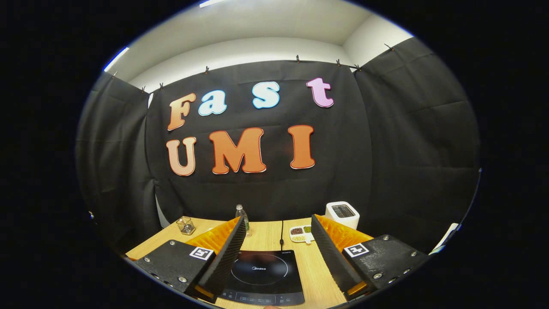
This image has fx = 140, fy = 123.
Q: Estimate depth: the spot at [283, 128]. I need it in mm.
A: The depth is 833 mm.
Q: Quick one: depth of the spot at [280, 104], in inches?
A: Approximately 32.9 in.
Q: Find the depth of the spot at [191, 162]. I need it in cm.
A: I'd estimate 82.5 cm.
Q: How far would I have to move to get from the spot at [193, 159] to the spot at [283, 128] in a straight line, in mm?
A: Best guess: 651 mm.
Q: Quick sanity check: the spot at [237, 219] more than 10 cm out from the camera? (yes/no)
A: yes
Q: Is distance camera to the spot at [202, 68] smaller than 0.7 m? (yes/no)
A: no
